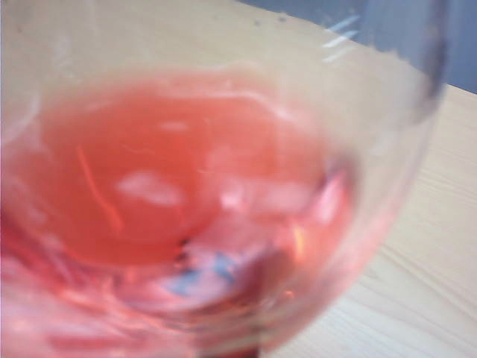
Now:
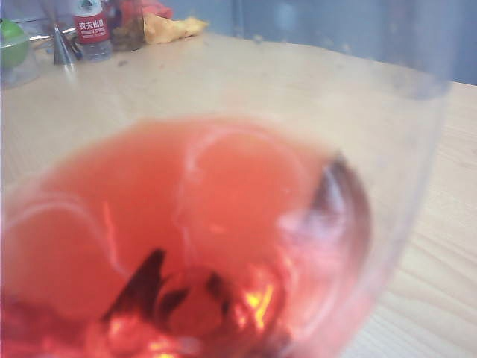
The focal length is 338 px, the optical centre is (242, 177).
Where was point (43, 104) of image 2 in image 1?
out of view
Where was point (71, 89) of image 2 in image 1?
out of view
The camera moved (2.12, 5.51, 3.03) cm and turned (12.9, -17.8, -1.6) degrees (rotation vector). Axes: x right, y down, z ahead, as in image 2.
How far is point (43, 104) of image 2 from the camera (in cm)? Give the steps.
Same point in image 1: out of view, so can't triangulate
Depth ≈ 54.9 cm
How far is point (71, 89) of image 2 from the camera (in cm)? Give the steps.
Same point in image 1: out of view, so can't triangulate
Depth ≈ 60.5 cm
